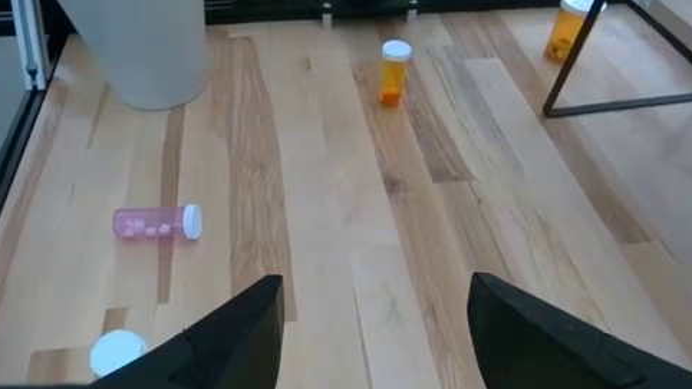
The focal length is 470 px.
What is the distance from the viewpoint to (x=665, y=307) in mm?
342

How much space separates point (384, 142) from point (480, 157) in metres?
0.091

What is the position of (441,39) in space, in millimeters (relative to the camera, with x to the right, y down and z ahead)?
(114, -186, 571)

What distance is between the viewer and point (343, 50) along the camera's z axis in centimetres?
54.8

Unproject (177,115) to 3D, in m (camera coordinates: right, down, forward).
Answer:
(-0.169, -0.079, 0.461)

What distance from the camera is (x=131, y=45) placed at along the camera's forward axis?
404mm

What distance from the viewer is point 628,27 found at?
1.998 ft

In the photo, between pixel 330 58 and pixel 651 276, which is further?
pixel 330 58

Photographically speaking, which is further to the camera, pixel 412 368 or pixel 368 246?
pixel 368 246

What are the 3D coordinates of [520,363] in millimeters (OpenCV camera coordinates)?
(31, 30, 81)

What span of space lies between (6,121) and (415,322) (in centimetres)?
43.3

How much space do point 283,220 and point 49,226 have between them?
18.9 cm

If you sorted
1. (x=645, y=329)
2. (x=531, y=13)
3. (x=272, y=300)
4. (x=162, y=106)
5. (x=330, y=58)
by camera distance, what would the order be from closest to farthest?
1. (x=272, y=300)
2. (x=645, y=329)
3. (x=162, y=106)
4. (x=330, y=58)
5. (x=531, y=13)

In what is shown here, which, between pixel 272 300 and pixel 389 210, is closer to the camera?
pixel 272 300

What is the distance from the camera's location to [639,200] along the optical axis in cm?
41.2

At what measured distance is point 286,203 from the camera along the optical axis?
1.289 feet

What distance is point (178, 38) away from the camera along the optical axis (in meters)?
0.422

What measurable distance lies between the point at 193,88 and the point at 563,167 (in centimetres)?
36.7

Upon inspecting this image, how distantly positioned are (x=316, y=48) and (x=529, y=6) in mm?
298

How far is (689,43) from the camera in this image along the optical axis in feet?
1.054

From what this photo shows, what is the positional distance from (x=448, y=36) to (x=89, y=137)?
41.8 centimetres

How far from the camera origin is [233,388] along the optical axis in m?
0.068

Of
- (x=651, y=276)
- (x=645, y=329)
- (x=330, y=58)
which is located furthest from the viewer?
(x=330, y=58)
